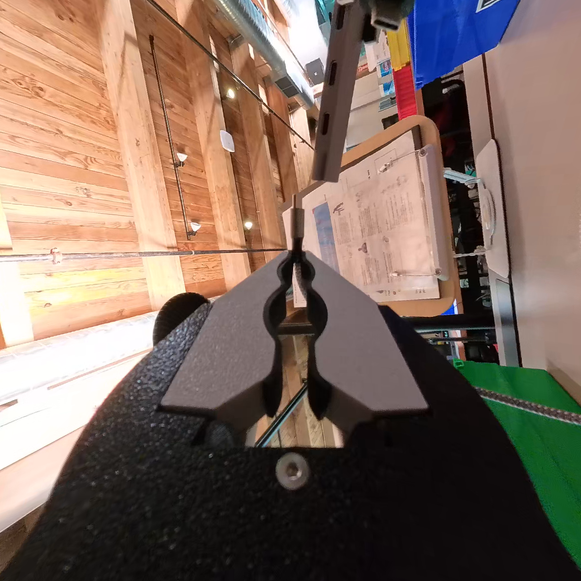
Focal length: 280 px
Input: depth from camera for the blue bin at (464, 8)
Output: 0.260 metres
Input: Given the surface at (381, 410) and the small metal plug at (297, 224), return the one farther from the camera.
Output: The small metal plug at (297, 224)
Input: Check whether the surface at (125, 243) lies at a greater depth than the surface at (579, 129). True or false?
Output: True
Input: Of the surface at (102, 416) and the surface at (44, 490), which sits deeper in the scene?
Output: The surface at (44, 490)
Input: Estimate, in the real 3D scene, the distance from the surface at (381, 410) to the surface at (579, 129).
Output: 0.298 metres
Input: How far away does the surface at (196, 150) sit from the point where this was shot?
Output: 3.720 metres
